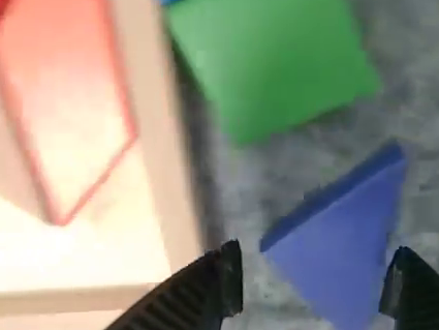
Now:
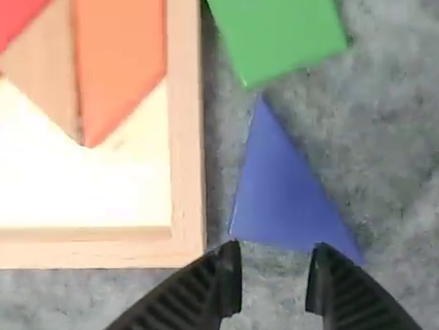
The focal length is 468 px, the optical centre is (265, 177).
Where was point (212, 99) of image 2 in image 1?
[202, 148]
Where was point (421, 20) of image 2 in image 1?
out of view
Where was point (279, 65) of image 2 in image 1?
[284, 118]
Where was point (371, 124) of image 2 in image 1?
[409, 166]
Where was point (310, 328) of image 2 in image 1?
out of view
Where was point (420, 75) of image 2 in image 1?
out of view
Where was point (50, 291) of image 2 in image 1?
out of view
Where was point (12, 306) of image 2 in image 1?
out of view
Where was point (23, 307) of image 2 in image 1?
out of view
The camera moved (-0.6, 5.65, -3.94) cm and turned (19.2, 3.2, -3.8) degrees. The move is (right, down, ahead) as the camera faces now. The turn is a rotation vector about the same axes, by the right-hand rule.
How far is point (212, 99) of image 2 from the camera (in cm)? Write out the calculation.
In image 1: (202, 148)
Lens distortion: small
Corrected for the turn = (202, 148) rotated by (-19.2, -3.2, 3.8) degrees = (169, 303)
Disparity in y = 303 - 99 = 204 px
Pixels from centre = 303 - 177 = 126 px
Depth = (focal length * move down - pixels from centre * move ahead) / disparity = (468 * 5.65 - 126 * (-3.94)) / 204 = (2644.2 - (-496.44)) / 204 = 3140.64 / 204 = 15.4 cm
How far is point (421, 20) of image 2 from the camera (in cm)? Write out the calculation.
In image 1: out of view, so can't triangulate
Estimated depth ≈ 14.8 cm
